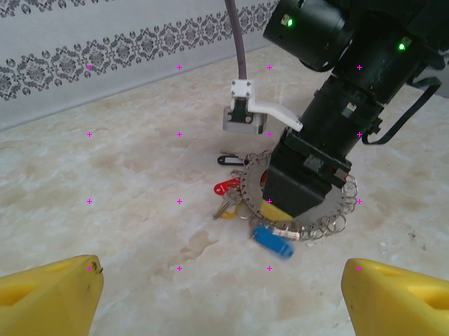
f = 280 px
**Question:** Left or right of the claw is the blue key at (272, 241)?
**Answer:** The lateral correction needed for the blue key at (272, 241) is to the right.

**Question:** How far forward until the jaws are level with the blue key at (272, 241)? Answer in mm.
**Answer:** The approach-axis offset between the TCP and the blue key at (272, 241) is 169 mm.

